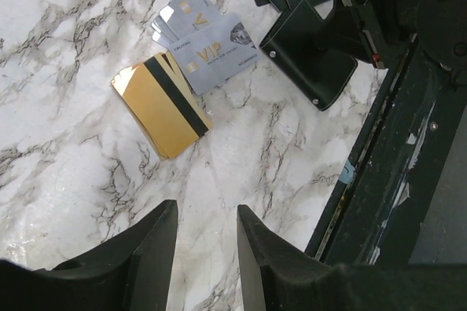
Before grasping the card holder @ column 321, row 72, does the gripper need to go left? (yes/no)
no
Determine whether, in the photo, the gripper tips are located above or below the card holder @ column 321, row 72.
below
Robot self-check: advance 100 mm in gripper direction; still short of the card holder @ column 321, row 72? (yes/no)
yes
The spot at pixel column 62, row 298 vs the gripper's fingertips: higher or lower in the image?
lower
